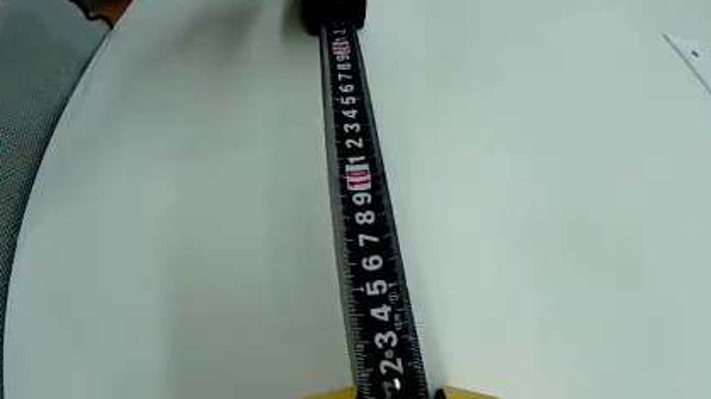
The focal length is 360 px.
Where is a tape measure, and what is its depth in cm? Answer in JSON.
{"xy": [381, 328], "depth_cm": 11.9}
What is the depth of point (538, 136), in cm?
18.1
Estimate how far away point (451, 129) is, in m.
0.182
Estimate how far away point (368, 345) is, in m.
0.116
